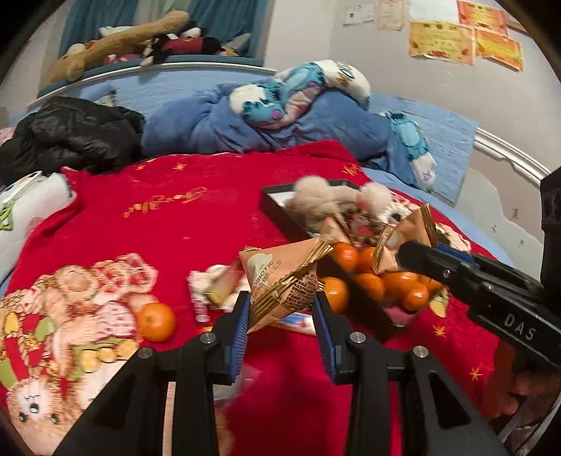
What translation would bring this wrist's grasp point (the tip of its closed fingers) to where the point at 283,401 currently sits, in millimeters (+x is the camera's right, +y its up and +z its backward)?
(2, -95, -9)

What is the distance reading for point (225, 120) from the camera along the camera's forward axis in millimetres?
618

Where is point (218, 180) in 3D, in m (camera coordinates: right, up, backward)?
(-0.148, 0.145, -0.483)

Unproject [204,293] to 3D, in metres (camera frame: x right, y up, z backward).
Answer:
(-0.073, -0.050, -0.194)

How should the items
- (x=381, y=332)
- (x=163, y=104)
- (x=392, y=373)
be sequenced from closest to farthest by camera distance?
(x=392, y=373), (x=381, y=332), (x=163, y=104)

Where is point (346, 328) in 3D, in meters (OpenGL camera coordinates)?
(0.028, -0.038, -0.085)

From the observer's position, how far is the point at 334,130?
25.46 inches

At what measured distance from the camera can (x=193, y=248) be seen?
28.2cm

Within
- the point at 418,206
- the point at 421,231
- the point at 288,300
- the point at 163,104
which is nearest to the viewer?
the point at 288,300

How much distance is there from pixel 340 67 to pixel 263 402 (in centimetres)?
93.8

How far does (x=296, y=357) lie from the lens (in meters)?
0.174

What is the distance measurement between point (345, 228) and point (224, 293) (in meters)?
0.170

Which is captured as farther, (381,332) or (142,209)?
(142,209)

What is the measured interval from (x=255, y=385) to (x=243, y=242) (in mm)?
201

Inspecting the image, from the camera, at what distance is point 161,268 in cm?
24.1

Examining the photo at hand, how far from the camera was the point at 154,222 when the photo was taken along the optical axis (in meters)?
0.319

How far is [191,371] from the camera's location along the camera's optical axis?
5.7 centimetres

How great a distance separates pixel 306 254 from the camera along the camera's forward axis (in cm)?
10.1

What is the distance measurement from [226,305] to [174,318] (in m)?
0.054

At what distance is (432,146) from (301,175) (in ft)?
2.334

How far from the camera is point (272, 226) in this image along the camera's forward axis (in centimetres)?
35.3

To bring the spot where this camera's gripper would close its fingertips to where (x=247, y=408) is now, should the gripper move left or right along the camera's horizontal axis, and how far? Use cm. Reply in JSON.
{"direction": "left", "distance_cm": 2.6}

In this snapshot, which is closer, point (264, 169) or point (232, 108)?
point (264, 169)

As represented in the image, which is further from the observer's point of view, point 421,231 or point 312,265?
point 421,231

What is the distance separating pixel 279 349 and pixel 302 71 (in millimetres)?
830

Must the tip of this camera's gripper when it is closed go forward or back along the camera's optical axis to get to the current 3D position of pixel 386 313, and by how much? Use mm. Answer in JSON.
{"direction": "forward", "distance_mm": 50}

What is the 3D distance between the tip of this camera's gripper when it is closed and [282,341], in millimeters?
84
